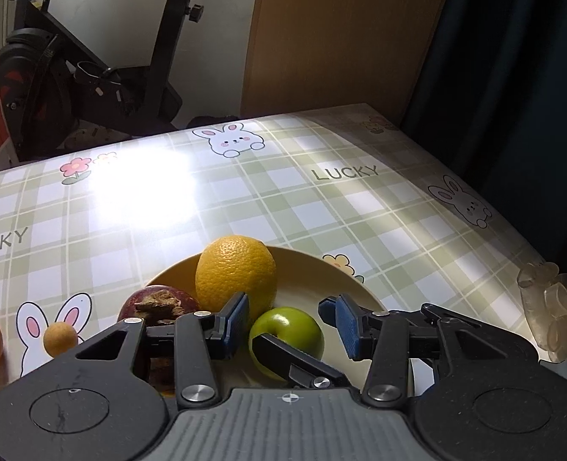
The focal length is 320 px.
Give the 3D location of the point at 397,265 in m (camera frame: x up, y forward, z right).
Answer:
(-0.033, 0.283, 0.107)

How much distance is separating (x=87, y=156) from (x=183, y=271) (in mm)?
233

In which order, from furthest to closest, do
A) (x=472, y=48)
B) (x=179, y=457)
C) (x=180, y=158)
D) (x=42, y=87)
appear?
(x=42, y=87) → (x=472, y=48) → (x=180, y=158) → (x=179, y=457)

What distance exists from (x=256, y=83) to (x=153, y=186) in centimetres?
32.3

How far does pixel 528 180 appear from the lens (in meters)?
0.349

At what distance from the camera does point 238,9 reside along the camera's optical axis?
943 mm

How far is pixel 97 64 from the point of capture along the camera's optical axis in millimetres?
671

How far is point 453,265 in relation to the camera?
29.3 cm

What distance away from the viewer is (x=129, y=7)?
0.855m

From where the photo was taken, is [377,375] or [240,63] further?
[240,63]

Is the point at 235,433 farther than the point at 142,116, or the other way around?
the point at 142,116

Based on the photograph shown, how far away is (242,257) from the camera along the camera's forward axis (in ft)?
0.631

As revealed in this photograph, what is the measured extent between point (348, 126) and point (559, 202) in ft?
1.122

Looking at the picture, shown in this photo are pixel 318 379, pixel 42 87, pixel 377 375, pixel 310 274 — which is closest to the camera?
pixel 377 375

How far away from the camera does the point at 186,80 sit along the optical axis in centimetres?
112.1

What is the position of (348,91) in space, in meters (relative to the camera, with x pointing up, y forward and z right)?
(0.257, 0.539, 0.119)

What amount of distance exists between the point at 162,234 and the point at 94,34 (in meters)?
1.169

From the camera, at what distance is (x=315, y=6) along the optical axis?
421 mm

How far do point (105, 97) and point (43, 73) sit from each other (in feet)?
0.841

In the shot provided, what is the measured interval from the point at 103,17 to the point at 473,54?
1220mm

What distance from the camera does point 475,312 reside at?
25.5cm

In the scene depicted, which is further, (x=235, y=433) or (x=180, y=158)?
(x=180, y=158)

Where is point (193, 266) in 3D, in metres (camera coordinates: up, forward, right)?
(-0.027, 0.224, -0.065)
